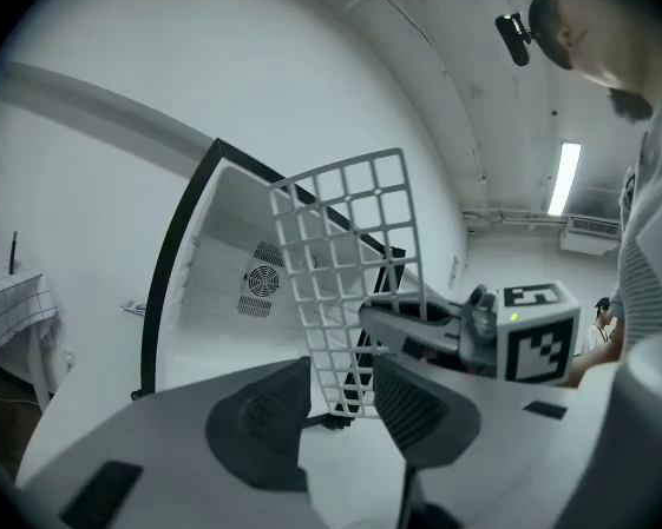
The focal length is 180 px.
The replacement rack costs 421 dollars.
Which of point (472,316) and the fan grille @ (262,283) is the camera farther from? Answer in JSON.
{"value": "fan grille @ (262,283)"}

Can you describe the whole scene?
A gripper's dark jaws are at a pale grid rack in front of an open white cabinet with a dark frame. Another gripper with a marker cube on it is also at the rack, and a person stands close by on the right. The room has pale walls and a lit strip light on the ceiling.

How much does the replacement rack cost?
The replacement rack costs 421 dollars.

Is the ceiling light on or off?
It is on.

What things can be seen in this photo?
There is a white cabinet with a dark frame, a grid-patterned rack, gripper jaws, a cube with black-and-white markers, a ceiling light, a checked cloth and people at the right.

